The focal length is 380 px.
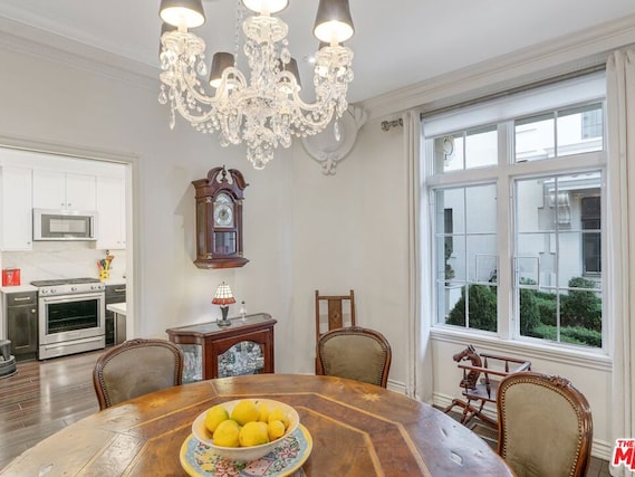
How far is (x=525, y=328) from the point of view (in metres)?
3.25

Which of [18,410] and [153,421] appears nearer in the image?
[153,421]

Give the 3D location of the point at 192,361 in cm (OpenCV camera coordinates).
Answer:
(-101, 99, 306)

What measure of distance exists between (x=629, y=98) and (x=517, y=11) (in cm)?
92

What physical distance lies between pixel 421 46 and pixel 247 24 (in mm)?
1687

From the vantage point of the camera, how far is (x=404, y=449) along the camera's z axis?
1390mm

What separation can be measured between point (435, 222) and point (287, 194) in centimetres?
154

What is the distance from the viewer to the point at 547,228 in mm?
3126

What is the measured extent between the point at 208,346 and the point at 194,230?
3.28 feet

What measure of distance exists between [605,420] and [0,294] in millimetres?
6484

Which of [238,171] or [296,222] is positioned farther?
[296,222]

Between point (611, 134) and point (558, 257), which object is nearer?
point (611, 134)

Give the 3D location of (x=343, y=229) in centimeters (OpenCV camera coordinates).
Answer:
(26, -9, 398)

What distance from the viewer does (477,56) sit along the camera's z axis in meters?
2.94

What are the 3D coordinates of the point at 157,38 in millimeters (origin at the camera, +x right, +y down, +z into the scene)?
(-1110, -1388, 2638)

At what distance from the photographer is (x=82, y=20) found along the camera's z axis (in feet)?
7.81

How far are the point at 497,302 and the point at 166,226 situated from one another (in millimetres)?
2878

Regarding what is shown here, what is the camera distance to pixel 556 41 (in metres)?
2.69

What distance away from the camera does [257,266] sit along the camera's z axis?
3851mm

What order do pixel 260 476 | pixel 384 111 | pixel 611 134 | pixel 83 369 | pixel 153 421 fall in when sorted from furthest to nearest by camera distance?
pixel 83 369 > pixel 384 111 > pixel 611 134 > pixel 153 421 > pixel 260 476

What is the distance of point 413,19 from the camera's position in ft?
8.04

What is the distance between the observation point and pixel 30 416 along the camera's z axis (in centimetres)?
332

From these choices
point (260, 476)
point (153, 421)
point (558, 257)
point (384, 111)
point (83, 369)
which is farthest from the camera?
point (83, 369)
